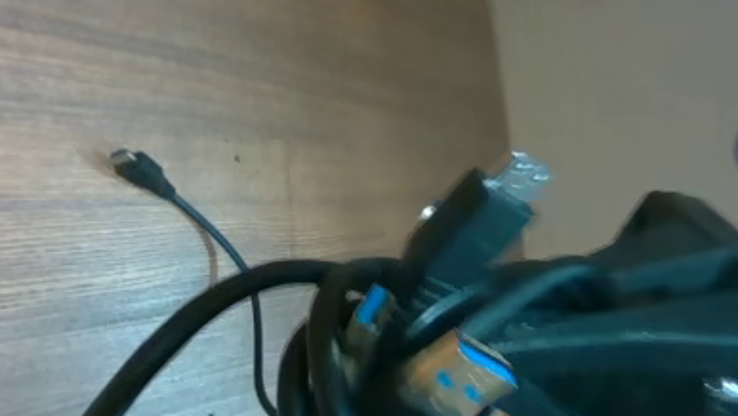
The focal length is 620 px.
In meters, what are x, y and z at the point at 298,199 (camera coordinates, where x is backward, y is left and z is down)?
(-0.516, 0.059, -0.007)

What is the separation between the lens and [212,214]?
440 millimetres

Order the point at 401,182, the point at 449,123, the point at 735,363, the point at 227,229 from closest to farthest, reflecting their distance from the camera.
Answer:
the point at 735,363, the point at 227,229, the point at 401,182, the point at 449,123

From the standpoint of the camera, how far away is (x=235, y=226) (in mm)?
455

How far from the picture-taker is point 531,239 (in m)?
0.88

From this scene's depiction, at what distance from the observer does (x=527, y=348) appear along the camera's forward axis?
0.458 ft

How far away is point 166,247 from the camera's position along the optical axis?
404mm

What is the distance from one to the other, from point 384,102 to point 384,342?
21.04 inches

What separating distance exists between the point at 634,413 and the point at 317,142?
423 mm

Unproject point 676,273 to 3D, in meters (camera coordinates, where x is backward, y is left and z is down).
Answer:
(-0.164, -0.081, 0.018)

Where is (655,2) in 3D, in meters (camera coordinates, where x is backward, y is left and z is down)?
(-0.789, -0.355, -0.254)

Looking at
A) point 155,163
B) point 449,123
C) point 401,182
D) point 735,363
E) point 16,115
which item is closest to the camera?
point 735,363

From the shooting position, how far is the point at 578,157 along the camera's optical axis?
84.0cm

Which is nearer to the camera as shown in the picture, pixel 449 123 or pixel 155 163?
pixel 155 163

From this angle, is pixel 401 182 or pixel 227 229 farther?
pixel 401 182

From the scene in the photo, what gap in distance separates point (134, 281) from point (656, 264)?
312 millimetres

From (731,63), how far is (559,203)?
0.845 ft

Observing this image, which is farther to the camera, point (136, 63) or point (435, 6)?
point (435, 6)

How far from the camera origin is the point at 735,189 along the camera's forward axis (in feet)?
2.42

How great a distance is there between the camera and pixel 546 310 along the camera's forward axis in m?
0.15

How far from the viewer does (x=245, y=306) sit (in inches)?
17.80

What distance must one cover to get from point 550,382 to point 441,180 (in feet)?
1.90

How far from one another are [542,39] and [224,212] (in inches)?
23.25
